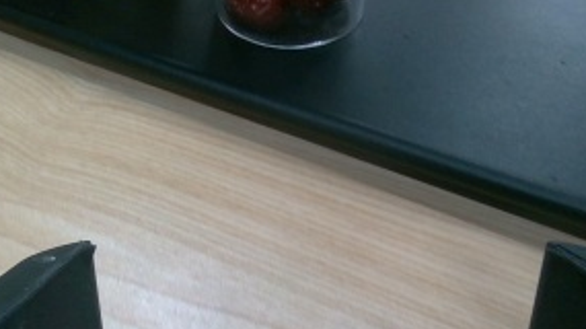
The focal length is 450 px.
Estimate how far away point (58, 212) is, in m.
0.139
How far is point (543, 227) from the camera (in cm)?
13.8
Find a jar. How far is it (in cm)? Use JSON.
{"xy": [290, 15], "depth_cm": 17.2}
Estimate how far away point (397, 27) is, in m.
0.187
